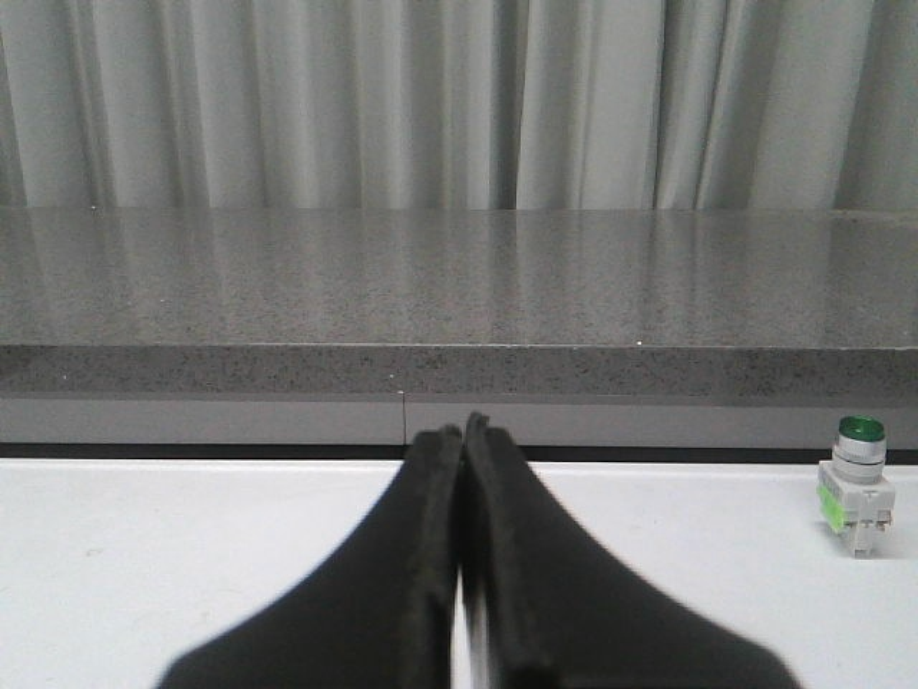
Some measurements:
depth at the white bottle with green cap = 42.4 cm
